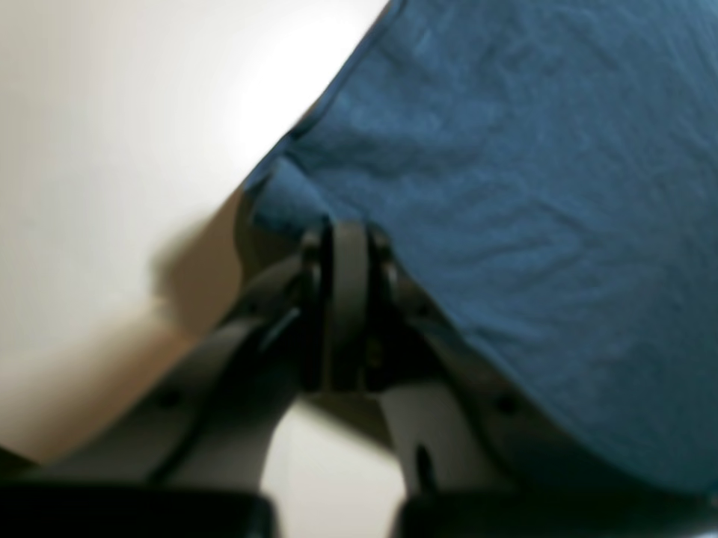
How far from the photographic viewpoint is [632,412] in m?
0.271

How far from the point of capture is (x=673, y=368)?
0.294 meters

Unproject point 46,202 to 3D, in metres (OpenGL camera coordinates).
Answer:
(-0.106, 0.023, -0.132)

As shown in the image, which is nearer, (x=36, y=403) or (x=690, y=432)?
(x=36, y=403)

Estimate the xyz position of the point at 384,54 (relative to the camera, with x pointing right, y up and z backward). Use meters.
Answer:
(0.011, 0.098, -0.186)

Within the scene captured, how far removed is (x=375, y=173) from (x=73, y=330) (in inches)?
5.21

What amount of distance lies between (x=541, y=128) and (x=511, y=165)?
1.31 inches

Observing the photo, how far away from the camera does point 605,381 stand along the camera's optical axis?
25.8cm

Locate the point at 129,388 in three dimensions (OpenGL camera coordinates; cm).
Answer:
(-8.5, -4.5, -14.6)

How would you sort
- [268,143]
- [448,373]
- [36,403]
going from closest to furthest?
[448,373] → [36,403] → [268,143]

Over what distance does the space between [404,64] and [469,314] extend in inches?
4.85

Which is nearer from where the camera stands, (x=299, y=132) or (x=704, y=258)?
(x=299, y=132)

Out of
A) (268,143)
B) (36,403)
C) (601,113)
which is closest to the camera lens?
(36,403)

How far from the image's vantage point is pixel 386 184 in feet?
0.602

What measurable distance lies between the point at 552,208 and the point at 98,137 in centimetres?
22.2

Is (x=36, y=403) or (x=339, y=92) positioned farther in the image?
(x=339, y=92)

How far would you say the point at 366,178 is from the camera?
0.587 feet

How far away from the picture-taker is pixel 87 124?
137mm

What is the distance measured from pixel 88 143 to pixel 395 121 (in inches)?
4.80

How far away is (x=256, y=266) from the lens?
16.6 centimetres

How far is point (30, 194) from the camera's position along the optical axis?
0.129m

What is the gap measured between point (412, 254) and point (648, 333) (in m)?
0.195

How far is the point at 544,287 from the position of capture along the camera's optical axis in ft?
0.760
